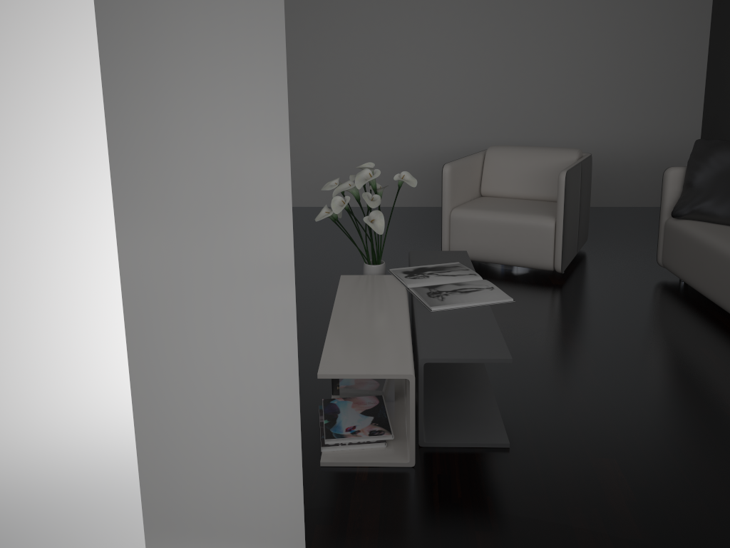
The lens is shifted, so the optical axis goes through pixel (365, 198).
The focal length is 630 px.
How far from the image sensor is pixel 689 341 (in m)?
2.85

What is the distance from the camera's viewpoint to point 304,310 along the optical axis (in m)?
3.30

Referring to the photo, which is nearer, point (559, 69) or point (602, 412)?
point (602, 412)

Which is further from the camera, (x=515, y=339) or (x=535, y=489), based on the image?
(x=515, y=339)

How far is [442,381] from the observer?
2484 millimetres

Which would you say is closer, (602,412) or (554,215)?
(602,412)

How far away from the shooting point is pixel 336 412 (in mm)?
2201

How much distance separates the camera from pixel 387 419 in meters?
2.15

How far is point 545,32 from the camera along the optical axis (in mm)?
5477

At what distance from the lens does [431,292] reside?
2578mm

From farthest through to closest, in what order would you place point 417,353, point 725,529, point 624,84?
point 624,84 → point 417,353 → point 725,529

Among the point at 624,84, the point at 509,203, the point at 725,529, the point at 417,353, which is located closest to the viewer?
the point at 725,529

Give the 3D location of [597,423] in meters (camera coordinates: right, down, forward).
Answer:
(0.81, 0.79, 2.20)

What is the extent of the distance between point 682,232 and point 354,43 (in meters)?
3.26

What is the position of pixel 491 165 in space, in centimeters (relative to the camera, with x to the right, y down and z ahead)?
(88, -23, 438)

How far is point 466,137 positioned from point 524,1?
1264 mm

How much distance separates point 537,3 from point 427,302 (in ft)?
12.6

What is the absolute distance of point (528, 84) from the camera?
557 centimetres

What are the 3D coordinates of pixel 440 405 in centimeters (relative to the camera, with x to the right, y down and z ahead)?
(28, 76, 230)

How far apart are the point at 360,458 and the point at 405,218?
347 centimetres

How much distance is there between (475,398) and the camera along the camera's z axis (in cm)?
235

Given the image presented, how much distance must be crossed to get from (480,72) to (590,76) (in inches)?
37.9

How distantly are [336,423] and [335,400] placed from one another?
152mm
